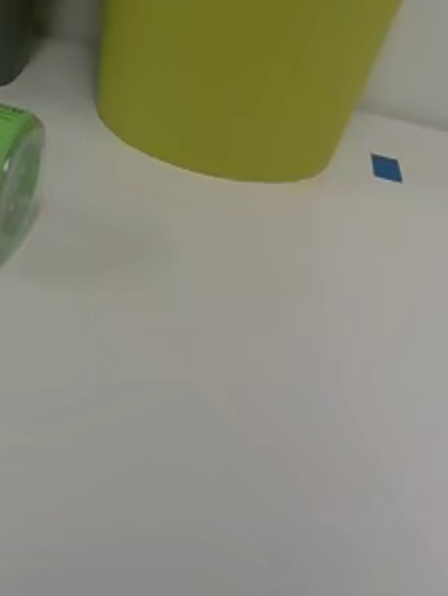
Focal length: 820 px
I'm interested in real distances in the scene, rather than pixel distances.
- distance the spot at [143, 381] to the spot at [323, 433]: 7.0 centimetres.
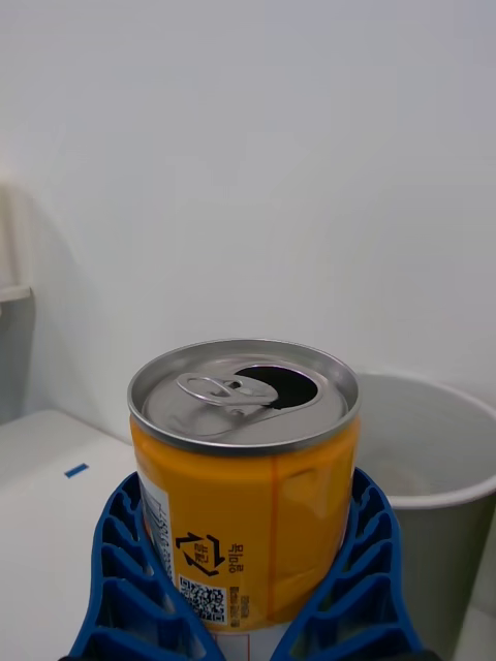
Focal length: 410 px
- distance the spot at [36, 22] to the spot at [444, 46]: 58.1 centimetres.
